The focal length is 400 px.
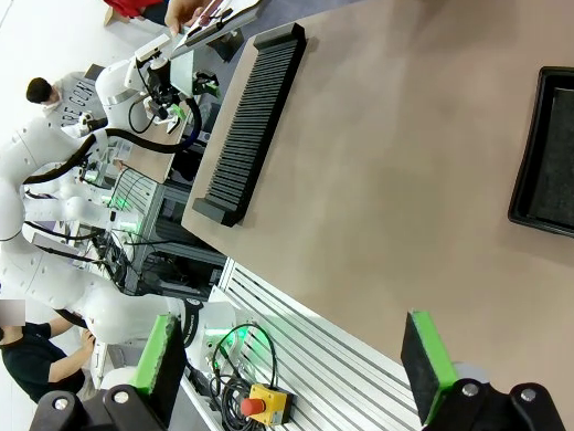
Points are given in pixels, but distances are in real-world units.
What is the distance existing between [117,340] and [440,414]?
0.854 m

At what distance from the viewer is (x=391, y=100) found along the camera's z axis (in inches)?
23.69

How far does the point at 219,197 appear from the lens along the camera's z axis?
91.8 cm

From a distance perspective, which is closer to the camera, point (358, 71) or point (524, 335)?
point (524, 335)

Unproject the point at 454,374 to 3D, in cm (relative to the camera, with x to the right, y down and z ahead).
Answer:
(4.6, 4.3, 9.6)

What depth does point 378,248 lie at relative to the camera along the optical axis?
55.2 cm

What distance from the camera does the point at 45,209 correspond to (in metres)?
1.796

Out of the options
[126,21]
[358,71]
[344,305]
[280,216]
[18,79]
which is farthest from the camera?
[126,21]

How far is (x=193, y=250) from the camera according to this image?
223.8 cm

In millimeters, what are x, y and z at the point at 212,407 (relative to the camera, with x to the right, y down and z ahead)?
(-202, 525, 989)

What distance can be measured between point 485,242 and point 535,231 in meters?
0.065

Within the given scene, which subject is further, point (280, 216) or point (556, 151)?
point (280, 216)

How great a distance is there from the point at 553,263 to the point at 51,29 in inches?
200.23

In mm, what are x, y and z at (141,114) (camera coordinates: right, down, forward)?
(-341, -237, 869)

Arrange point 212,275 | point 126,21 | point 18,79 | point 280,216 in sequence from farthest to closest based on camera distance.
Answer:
point 126,21
point 18,79
point 212,275
point 280,216

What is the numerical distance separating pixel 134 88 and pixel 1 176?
13.80 inches

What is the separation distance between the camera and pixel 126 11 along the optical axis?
9.344ft

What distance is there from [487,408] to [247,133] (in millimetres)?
863

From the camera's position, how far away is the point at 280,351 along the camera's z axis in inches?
34.53

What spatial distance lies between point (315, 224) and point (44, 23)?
4.748 meters

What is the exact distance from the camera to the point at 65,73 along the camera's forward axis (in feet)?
13.095

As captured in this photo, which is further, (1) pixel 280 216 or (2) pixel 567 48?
(1) pixel 280 216

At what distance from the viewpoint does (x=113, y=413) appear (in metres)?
0.085
